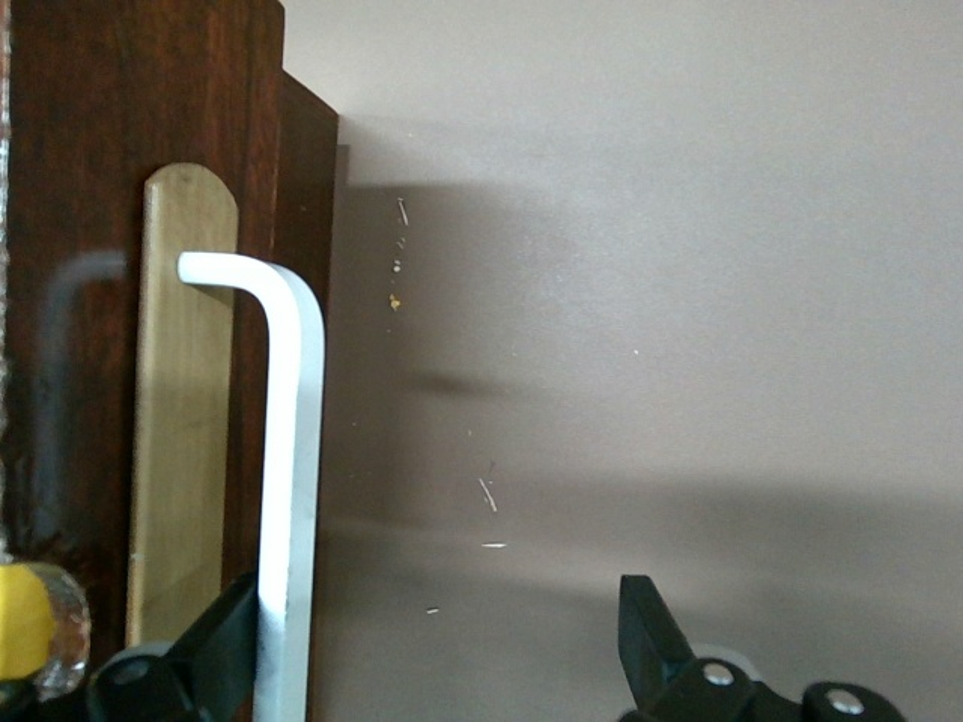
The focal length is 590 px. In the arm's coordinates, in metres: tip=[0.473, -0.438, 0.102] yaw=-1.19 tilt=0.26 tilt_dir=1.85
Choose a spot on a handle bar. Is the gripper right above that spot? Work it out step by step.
Handle bar: pixel (294, 483)
Where the gripper would land: (526, 485)
Error right in the image: about -0.024 m
Error up in the image: about 0.039 m
Image right, in the arm's axes = (cos(yaw), sin(yaw)) = (cos(-1.19), sin(-1.19)) = (0.372, -0.928)
Image up, in the arm's axes = (-sin(yaw), cos(yaw)) = (0.928, 0.372)
Move = error right * image right + error up * image up = -0.024 * (0.372, -0.928) + 0.039 * (0.928, 0.372) = (0.027, 0.037) m
Target = tip + move = (0.473, -0.438) + (0.027, 0.037) = (0.500, -0.401) m
Distance to move = sqrt(0.027^2 + 0.037^2) = 0.046 m
Lined up (within 0.02 m)? 0.046 >= 0.02, so no
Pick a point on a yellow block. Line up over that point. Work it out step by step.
Yellow block: pixel (23, 620)
Where the gripper would land: (526, 485)
Error right in the image: about -0.071 m
Error up in the image: about 0.014 m, after correcting for the viewing angle (in raw pixels, the point is below the landing spot)
Image right, in the arm's axes = (cos(yaw), sin(yaw)) = (cos(-1.19), sin(-1.19)) = (0.372, -0.928)
Image up, in the arm's axes = (-sin(yaw), cos(yaw)) = (0.928, 0.372)
Move = error right * image right + error up * image up = -0.071 * (0.372, -0.928) + 0.014 * (0.928, 0.372) = (-0.013, 0.071) m
Target = tip + move = (0.473, -0.438) + (-0.013, 0.071) = (0.460, -0.367) m
Distance to move = sqrt((-0.013)^2 + 0.071^2) = 0.072 m
Lined up before the move (within 0.02 m)? 0.072 >= 0.02, so no
